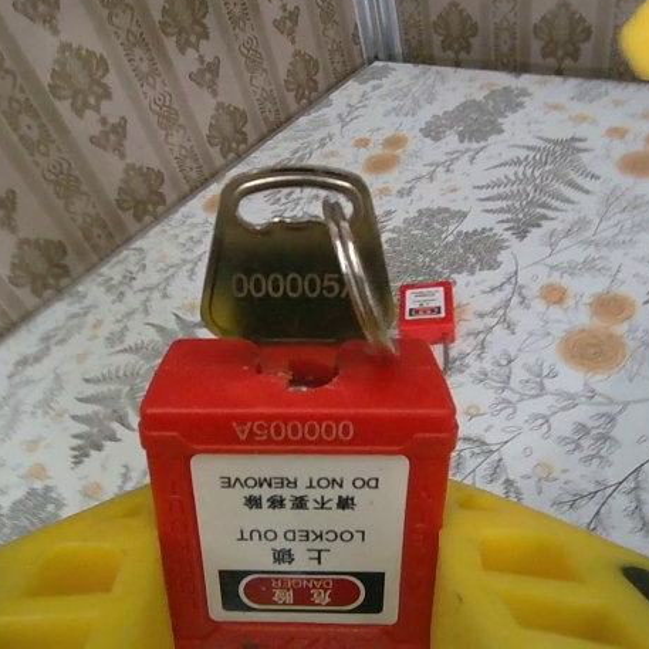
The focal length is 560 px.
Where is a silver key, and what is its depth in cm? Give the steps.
Position in the image: (280, 271)
Opposite edges: (297, 343), (299, 167)
Size in the image = √((299 − 297)² + (343 − 167)²) = 176 px
Physical size ≈ 2.4 cm
Distance = focal length × physical size ÷ size in the image = 560 × 2.4 ÷ 176 = 7.6 cm
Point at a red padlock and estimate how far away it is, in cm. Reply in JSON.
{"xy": [297, 500], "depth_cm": 7.0}
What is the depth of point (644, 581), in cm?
6.1
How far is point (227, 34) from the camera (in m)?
0.648
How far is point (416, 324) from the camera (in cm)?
39.1
